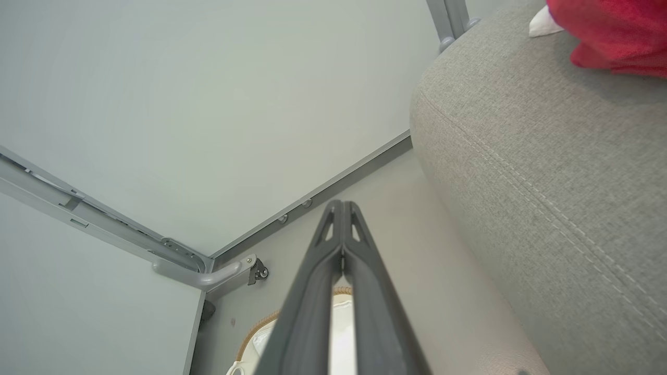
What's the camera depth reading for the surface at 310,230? 79.1 centimetres
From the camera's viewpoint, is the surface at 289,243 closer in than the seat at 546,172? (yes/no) no
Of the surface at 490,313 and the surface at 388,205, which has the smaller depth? the surface at 490,313
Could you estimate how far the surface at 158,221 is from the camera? 75.2 centimetres
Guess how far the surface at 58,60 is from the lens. 45.8 centimetres
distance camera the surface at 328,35 52.0 centimetres
